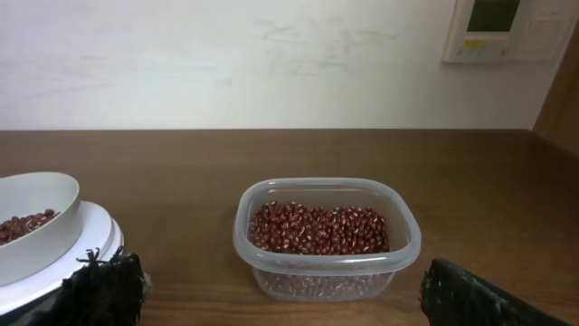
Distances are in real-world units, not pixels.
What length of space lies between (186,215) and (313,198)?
0.565 ft

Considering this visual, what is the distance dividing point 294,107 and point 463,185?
33.3 cm

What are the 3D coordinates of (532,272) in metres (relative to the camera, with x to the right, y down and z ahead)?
(0.257, 0.115, 0.304)

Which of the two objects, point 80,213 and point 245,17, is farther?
point 245,17

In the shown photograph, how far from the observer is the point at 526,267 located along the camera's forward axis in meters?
0.31

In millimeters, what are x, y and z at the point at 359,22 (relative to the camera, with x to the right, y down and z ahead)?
(129, -250, 520)

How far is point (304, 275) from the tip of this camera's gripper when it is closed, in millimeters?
142

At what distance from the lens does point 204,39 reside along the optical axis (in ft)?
1.76

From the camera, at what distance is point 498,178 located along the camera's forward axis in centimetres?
46.2

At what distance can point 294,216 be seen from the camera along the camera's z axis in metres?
0.30

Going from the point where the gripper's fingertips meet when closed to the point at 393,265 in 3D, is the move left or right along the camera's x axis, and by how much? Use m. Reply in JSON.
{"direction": "right", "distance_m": 0.083}

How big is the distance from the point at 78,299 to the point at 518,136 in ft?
2.49

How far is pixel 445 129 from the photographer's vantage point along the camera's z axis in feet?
2.06

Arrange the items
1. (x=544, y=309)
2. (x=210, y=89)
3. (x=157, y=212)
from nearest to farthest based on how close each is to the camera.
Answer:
1. (x=544, y=309)
2. (x=157, y=212)
3. (x=210, y=89)

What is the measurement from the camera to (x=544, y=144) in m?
0.57

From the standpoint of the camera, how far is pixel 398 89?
583 mm

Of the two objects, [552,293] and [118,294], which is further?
[552,293]

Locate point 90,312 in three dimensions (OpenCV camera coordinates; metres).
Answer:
(-0.048, 0.037, 0.071)

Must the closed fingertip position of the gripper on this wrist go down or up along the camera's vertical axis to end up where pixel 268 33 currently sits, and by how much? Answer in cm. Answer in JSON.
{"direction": "up", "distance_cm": 26.9}

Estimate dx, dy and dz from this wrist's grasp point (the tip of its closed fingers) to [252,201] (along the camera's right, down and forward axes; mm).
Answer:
(-34, 4, 200)

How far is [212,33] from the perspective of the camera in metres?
0.53

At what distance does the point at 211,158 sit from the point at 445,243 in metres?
0.37

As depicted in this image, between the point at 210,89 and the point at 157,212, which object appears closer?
the point at 157,212

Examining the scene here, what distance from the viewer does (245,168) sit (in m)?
0.48

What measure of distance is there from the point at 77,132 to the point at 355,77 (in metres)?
0.58

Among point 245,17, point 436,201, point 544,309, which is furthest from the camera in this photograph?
point 245,17

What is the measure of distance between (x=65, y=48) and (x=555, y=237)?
81.4 cm
